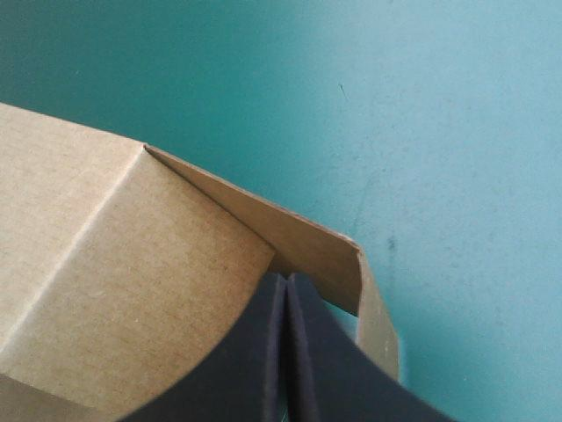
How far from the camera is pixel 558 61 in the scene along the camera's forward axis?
1.049ft

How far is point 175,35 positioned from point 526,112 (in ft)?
1.136

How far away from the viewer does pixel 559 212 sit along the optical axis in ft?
0.967

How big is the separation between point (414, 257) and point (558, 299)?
92mm

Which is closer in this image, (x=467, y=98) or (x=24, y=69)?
(x=467, y=98)

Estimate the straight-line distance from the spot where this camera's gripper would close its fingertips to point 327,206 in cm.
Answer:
24.0

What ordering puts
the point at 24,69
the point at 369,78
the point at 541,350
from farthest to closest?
the point at 24,69 → the point at 369,78 → the point at 541,350

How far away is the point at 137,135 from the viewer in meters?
0.452

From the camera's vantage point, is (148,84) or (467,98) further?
(148,84)

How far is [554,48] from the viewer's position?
0.323 meters

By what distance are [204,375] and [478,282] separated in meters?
0.276

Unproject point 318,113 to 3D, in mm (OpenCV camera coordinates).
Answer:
(34, -68, 384)

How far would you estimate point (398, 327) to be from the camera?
0.314 meters

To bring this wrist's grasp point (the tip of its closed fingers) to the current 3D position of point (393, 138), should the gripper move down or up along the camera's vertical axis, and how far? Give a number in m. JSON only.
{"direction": "up", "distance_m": 0.074}

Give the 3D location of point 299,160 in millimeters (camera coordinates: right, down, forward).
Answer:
(17, -26, 379)

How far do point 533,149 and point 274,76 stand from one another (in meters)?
0.225

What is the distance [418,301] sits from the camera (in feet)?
1.028

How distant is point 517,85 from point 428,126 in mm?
68

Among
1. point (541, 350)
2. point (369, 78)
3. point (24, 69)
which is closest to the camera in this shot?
point (541, 350)

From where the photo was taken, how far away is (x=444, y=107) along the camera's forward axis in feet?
1.124

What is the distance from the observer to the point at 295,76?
1.320ft

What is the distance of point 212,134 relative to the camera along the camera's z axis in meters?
0.420

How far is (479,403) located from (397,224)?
0.128 meters

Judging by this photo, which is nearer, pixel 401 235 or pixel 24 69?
pixel 401 235

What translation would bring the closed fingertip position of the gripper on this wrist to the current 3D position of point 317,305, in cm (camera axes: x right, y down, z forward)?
(0.7, -0.6, -2.3)

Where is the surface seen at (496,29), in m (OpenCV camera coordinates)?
(0.169, -0.126, 0.343)

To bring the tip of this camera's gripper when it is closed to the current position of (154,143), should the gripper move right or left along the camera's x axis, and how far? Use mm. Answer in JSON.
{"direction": "left", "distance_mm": 129}
